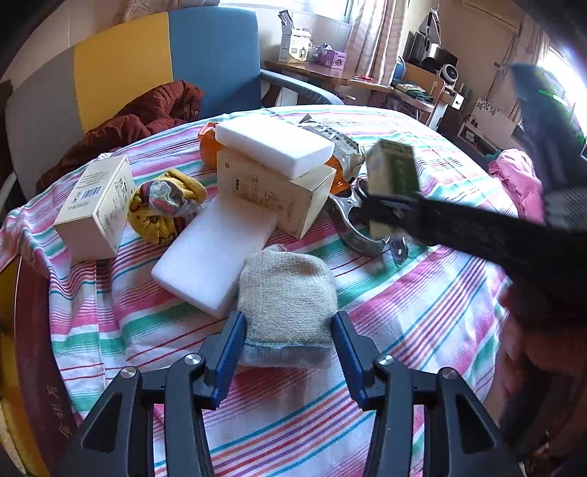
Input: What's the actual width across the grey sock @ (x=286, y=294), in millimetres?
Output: Roughly 57 millimetres.
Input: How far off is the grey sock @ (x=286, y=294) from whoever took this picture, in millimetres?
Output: Roughly 124 millimetres.
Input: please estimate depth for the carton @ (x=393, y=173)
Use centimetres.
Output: Roughly 14.1 centimetres.
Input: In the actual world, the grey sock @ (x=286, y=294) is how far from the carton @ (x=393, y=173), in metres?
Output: Roughly 0.111 metres.
